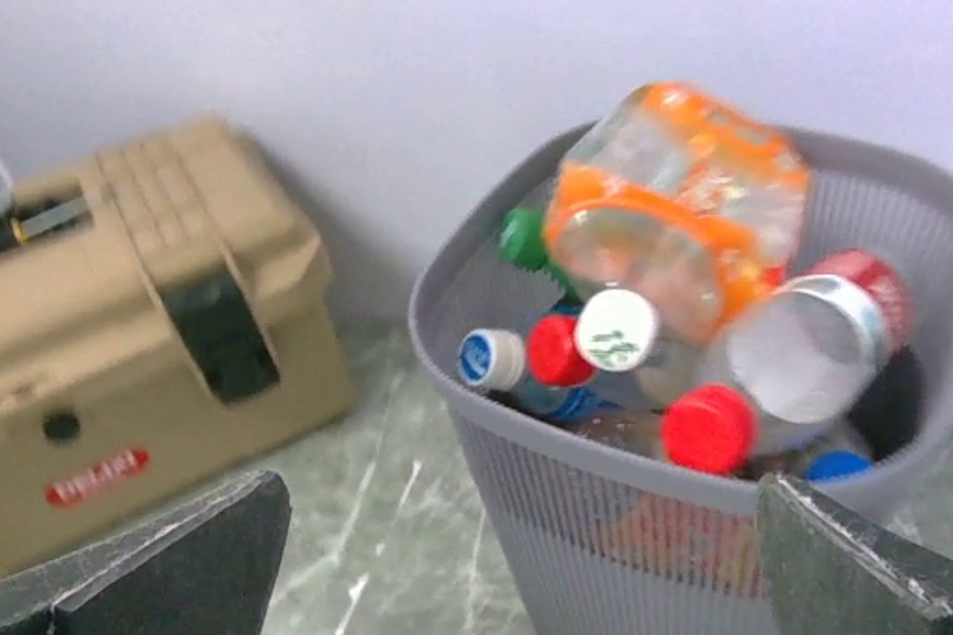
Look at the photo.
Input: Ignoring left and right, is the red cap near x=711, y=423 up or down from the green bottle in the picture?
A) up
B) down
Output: B) down
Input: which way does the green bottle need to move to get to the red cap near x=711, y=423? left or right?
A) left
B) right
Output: B) right
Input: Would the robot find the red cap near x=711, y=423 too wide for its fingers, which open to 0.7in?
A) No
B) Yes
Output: B) Yes
